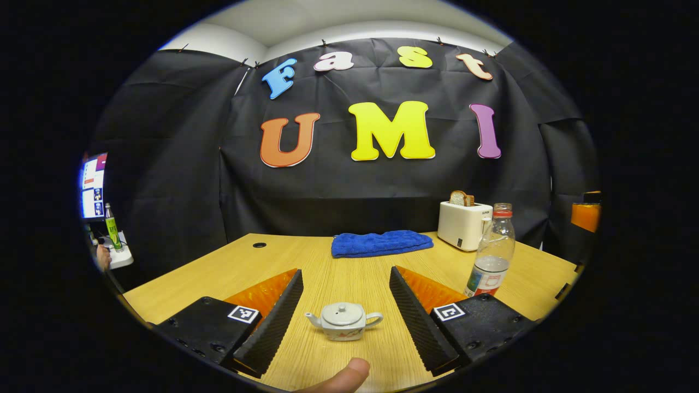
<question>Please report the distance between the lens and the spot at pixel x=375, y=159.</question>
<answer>Estimated at 26.4 in.</answer>
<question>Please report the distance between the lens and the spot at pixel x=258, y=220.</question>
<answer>Estimated at 29.9 in.</answer>
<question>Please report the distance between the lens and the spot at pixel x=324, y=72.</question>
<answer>Estimated at 28.1 in.</answer>
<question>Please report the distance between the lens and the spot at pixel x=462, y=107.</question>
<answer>Estimated at 22.4 in.</answer>
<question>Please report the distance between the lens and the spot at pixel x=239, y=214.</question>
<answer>Estimated at 29.9 in.</answer>
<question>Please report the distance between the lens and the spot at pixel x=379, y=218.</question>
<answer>Estimated at 27.0 in.</answer>
